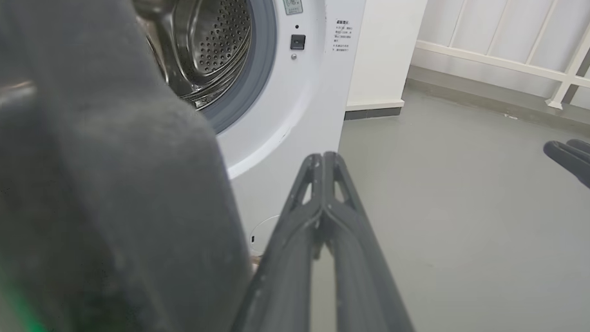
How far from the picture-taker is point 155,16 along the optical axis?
0.724m

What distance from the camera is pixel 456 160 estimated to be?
1102 millimetres

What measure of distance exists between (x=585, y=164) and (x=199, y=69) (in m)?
0.777

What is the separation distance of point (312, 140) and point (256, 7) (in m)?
0.239

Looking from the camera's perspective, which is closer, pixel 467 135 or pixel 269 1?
pixel 269 1

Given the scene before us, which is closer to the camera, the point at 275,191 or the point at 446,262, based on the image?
the point at 275,191

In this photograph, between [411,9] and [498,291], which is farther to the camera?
[411,9]

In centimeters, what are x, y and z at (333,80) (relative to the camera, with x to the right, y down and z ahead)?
(6.2, -13.8, 50.3)

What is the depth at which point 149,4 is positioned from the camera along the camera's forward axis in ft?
2.320

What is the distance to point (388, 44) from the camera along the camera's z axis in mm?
1173

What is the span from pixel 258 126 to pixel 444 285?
0.546 meters

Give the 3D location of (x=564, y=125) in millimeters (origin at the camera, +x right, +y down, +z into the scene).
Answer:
(1246, -183, 1316)

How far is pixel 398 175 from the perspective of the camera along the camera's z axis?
1.009 metres

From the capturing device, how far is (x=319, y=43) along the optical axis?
1.561 feet

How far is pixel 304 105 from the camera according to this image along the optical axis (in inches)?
20.61

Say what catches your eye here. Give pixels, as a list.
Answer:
- door (80, 178)

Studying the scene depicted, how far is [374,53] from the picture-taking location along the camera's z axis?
1.175m

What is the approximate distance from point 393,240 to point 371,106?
0.657 m
